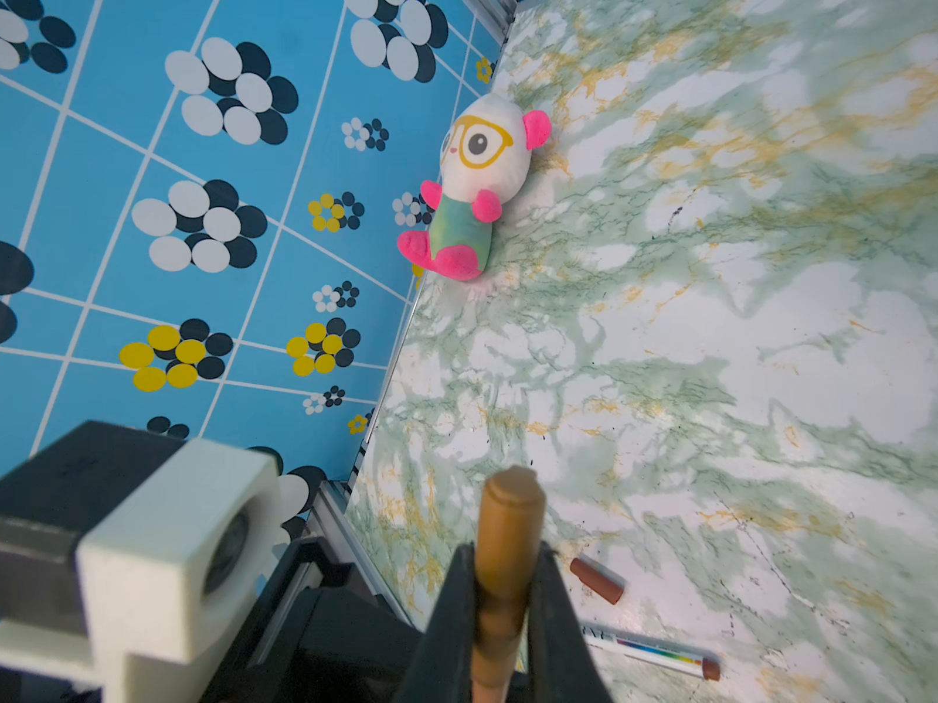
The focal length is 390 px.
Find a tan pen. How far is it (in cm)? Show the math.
Pixel: (512, 508)
Opposite edges: (476, 582), (529, 589)
Apparent size = sqrt((529 - 476)**2 + (589 - 582)**2) = 53 px
Actual size ~ 1.0 cm
Distance from the camera = focal length * actual size / apparent size = 390 * 1.0 / 53 = 7.4 cm
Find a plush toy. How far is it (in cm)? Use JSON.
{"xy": [492, 140], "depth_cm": 40.0}
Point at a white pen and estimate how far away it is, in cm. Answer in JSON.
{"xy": [648, 650], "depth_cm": 26.2}
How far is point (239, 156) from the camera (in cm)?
43.8
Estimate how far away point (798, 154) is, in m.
0.27
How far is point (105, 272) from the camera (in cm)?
39.3
